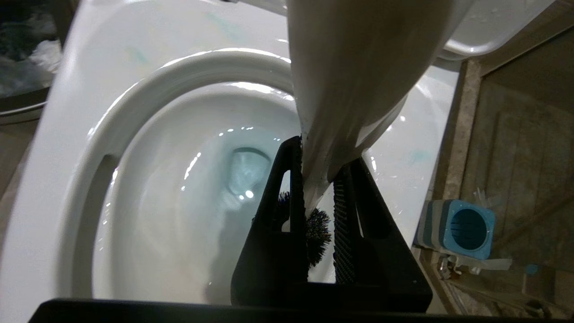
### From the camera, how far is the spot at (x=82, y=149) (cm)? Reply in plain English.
Somewhere near 26.2 cm.

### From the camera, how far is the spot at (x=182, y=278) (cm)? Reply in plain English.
Somewhere near 37.9 cm.

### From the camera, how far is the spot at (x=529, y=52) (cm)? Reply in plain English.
Somewhere near 62.3 cm.

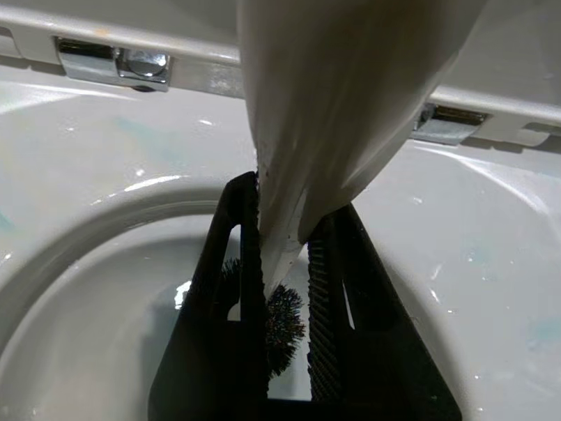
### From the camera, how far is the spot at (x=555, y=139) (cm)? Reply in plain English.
Somewhere near 28.8 cm.

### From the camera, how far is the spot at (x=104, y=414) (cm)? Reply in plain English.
Somewhere near 33.0 cm.

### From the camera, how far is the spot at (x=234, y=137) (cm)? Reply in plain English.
Somewhere near 25.2 cm.

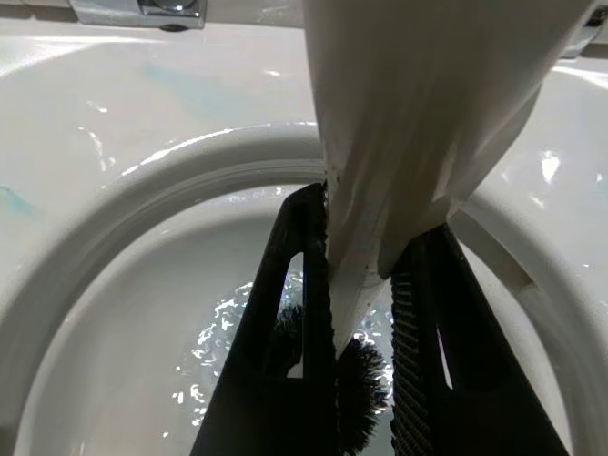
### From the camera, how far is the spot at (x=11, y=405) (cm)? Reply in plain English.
Somewhere near 27.1 cm.

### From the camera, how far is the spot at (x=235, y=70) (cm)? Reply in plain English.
Somewhere near 26.4 cm.

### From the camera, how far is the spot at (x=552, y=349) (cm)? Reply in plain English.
Somewhere near 30.2 cm.

